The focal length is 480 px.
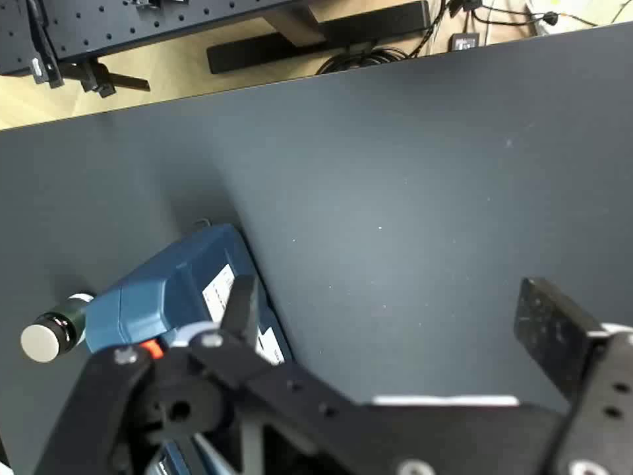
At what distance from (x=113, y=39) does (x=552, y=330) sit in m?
0.582

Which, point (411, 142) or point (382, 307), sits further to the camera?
point (382, 307)

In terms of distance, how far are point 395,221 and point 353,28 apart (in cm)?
84.8

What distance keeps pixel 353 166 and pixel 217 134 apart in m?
0.190

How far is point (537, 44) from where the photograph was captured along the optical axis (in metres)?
0.597

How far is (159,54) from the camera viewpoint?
4.664ft

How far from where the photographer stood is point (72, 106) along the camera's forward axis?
1.536 meters

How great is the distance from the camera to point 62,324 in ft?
2.168

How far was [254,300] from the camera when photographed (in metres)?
0.138

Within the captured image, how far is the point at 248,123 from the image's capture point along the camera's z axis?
0.652m

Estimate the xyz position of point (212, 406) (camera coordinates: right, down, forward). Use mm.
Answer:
(-25, 40, 114)

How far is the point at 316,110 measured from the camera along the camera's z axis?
0.640 meters

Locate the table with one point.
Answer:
(376, 172)

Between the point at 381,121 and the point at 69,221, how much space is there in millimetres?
477

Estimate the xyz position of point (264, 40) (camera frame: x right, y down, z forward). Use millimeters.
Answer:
(-148, -555, 1362)

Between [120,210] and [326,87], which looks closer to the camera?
[326,87]

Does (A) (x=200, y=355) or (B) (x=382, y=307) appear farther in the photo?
(B) (x=382, y=307)

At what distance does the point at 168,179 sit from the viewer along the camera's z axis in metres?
0.682
